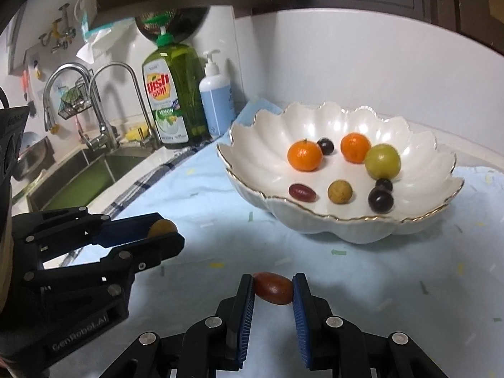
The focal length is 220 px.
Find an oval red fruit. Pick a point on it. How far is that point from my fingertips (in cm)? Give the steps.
Where the fingertips would meet: at (274, 281), depth ≈ 12.9 cm
Oval red fruit: at (272, 289), depth ≈ 11.6 cm
Ahead = object depth - fingertip depth = 11.6 - 12.9 = -1.3 cm
Right of the fingertips ≈ -0.1 cm
Down from the fingertips ≈ 0.1 cm
Straight-line distance = sqrt(ahead^2 + right^2 + down^2) = sqrt((-1.3)^2 + (-0.1)^2 + 0.1^2) = 1.3 cm
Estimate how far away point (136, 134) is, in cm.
52.4
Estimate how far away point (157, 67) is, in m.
0.287
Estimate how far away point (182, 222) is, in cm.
24.3
